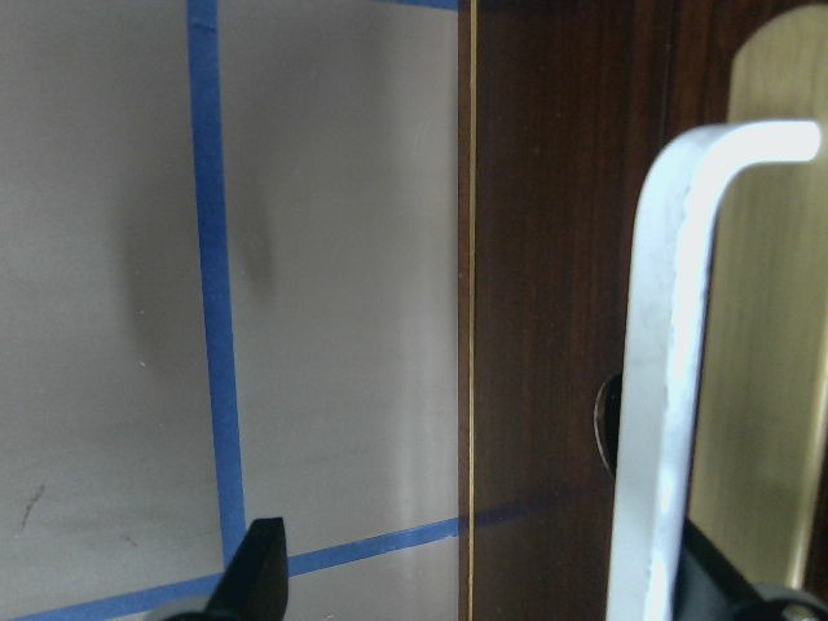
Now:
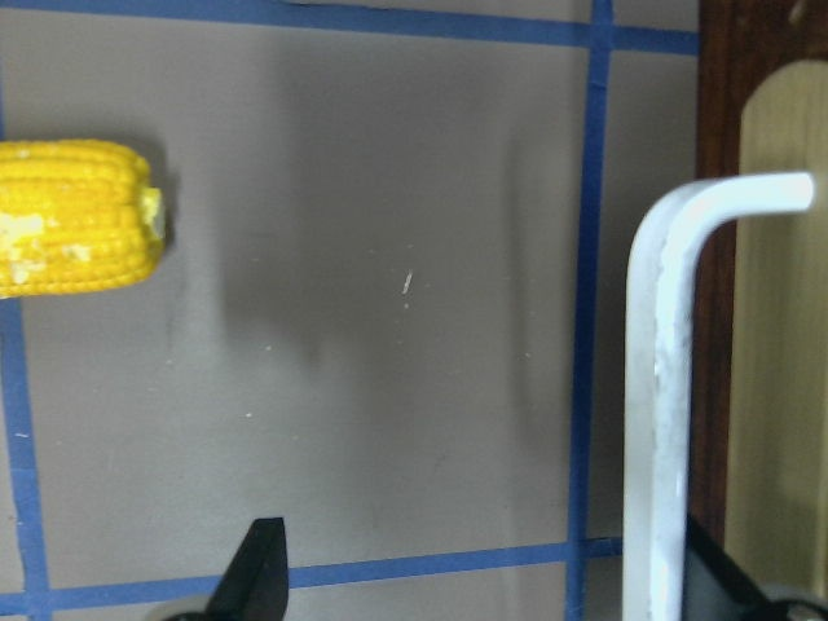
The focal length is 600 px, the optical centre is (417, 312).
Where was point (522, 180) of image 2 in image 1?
[106, 144]
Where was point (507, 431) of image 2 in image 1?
[125, 455]
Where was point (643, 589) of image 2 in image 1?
moved
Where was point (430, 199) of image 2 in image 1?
out of view
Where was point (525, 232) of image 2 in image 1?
[120, 211]
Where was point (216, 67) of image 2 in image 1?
out of view
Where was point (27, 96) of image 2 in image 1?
out of view
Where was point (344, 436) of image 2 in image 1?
out of view
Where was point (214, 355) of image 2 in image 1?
out of view
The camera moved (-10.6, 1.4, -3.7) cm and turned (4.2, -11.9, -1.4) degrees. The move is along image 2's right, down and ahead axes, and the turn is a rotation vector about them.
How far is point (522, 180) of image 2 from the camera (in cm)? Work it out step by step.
In image 1: (106, 144)
Lens distortion: small
With the camera's turn undone = (106, 144) rotated by (-4.2, 11.9, 1.4) degrees = (258, 196)
Shift in x = 258 − 522 = -264 px
Pixels from centre = 258 − 417 = -159 px
Depth = (focal length × move right − pixels from centre × move ahead) / shift = (600 × (-10.6) − (-159) × (-3.7)) / (-264) = (-6360 − 588.3) / (-264) = -6948.3 / (-264) = 26.3 cm
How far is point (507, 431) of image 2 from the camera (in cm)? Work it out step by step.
In image 1: (125, 455)
Lens distortion: small
With the camera's turn undone = (125, 455) rotated by (-4.2, 11.9, 1.4) degrees = (259, 485)
Shift in x = 259 − 507 = -248 px
Pixels from centre = 259 − 417 = -158 px
Depth = (focal length × move right − pixels from centre × move ahead) / shift = (600 × (-10.6) − (-158) × (-3.7)) / (-248) = (-6360 − 584.6) / (-248) = -6944.6 / (-248) = 28.0 cm
